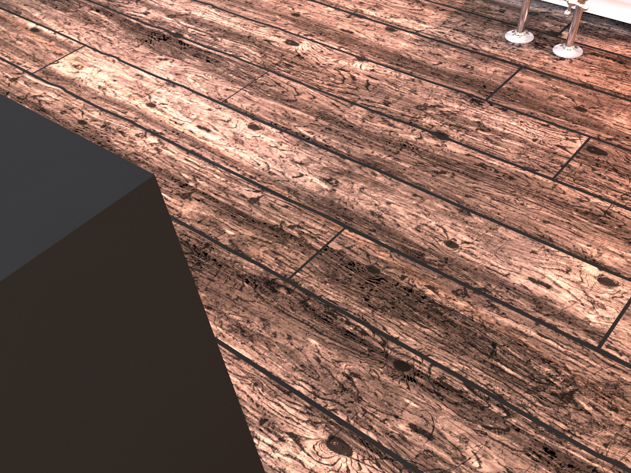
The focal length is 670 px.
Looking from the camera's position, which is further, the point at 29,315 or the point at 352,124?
the point at 352,124

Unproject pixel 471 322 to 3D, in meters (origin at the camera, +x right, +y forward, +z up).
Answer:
(0.31, 1.35, -0.17)

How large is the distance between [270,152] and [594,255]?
83 cm

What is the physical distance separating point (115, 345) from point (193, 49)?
5.87 ft

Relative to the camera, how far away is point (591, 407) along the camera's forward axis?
3.97ft

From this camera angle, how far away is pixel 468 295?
140cm

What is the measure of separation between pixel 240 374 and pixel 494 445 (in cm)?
49

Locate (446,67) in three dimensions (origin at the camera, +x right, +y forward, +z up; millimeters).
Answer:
(387, 2005, 500)

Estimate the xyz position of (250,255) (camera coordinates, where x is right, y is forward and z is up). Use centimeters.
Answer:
(-15, 151, -4)

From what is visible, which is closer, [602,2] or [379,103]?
[379,103]

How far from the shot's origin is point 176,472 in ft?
2.39

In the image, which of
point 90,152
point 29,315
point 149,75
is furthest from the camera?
point 149,75

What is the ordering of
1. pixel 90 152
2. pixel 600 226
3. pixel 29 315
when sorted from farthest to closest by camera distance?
pixel 600 226 > pixel 90 152 > pixel 29 315

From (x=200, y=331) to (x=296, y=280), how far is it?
0.84 meters

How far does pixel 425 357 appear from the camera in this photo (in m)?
1.30

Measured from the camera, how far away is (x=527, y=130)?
5.80 ft

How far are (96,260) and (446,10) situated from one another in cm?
203

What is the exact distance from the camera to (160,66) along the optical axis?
2.10 meters

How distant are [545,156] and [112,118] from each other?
1179 millimetres

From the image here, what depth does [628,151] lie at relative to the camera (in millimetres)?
1684

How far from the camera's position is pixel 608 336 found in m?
1.31

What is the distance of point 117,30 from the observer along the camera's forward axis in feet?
7.48

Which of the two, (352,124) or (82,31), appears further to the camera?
(82,31)
